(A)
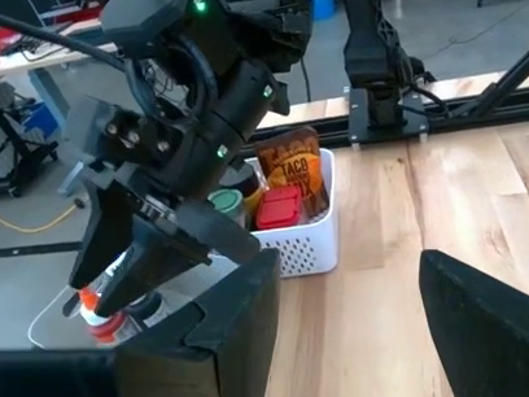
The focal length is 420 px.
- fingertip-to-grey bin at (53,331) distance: 42.9 cm
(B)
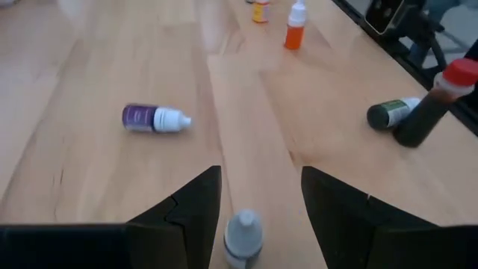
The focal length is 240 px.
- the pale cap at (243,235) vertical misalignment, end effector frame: 2.0 cm down
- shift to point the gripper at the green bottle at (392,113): 10.4 cm to the right and 1.0 cm up
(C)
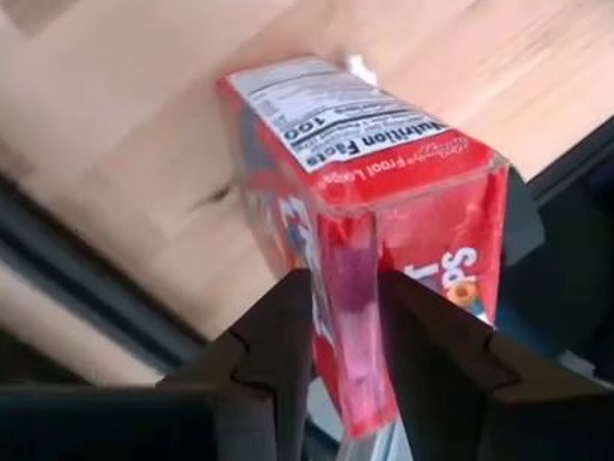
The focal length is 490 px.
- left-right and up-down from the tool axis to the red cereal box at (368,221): 0.3 cm to the right and 2.0 cm up
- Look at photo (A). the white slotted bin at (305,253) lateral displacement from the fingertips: 2.2 cm to the left
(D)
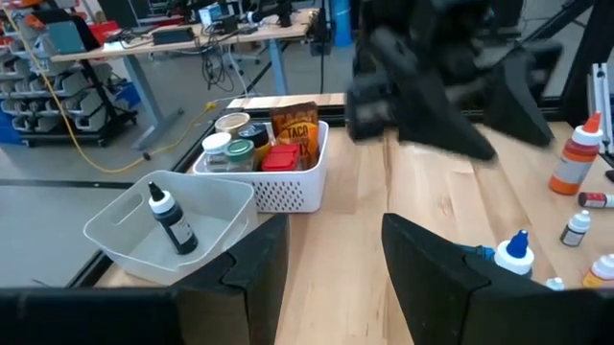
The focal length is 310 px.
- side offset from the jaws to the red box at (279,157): 5.5 cm to the left
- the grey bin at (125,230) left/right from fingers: 27.2 cm to the left
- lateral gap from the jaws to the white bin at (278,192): 5.6 cm to the left
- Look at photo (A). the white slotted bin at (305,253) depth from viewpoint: 46.4 cm
